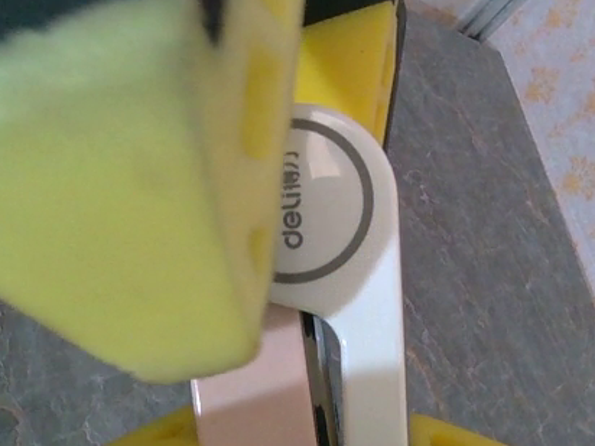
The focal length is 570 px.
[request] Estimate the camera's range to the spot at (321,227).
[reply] around 0.071 m
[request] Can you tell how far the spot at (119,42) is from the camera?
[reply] around 0.035 m
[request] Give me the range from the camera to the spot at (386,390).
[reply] around 0.070 m
